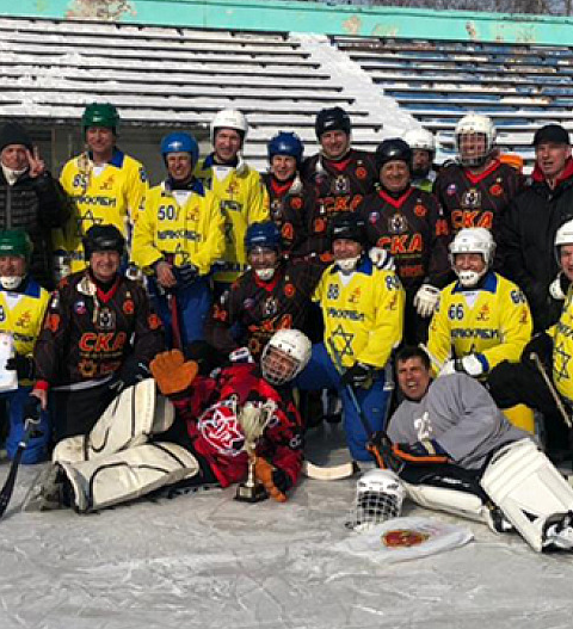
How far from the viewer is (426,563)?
3560mm

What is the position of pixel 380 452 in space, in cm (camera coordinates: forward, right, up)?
(441, 47, -69)

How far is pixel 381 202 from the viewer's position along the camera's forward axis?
214 inches

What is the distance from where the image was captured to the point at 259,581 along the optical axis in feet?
11.2

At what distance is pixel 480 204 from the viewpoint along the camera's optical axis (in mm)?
5409

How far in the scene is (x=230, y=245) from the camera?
18.8 ft

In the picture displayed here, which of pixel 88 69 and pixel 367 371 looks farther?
pixel 88 69

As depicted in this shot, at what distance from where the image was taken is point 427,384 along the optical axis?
4.44 metres

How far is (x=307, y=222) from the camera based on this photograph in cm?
580

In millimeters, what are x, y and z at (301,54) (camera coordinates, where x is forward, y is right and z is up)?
(13871, 235, 4116)

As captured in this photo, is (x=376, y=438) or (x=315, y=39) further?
(x=315, y=39)

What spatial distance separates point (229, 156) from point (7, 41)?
8.50 meters

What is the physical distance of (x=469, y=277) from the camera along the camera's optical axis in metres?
4.82

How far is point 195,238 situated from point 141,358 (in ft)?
3.17

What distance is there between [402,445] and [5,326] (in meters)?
2.33

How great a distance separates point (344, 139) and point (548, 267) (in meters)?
1.57

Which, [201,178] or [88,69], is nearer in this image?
[201,178]

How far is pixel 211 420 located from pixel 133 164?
2000 millimetres

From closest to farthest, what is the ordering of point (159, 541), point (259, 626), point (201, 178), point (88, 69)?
point (259, 626) → point (159, 541) → point (201, 178) → point (88, 69)

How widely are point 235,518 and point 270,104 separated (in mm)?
8967

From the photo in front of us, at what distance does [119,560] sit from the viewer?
3633 millimetres

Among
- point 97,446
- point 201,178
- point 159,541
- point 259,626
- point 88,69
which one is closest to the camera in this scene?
point 259,626

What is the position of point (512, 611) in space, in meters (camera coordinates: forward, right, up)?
(3.11, 0.79, -1.04)
